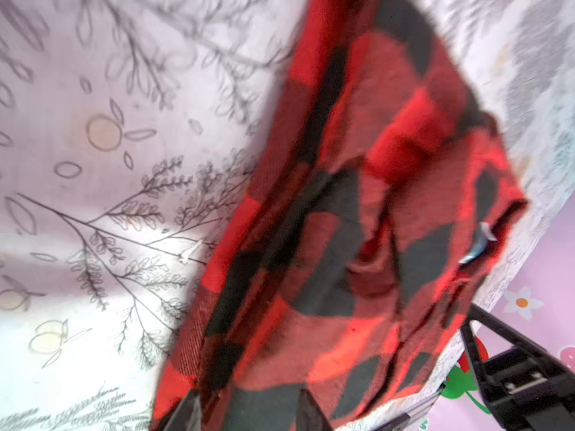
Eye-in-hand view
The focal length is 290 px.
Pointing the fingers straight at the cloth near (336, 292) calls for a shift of thirty-three millimetres right and twenty-two millimetres up.
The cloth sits one hundred eight millimetres from the camera.
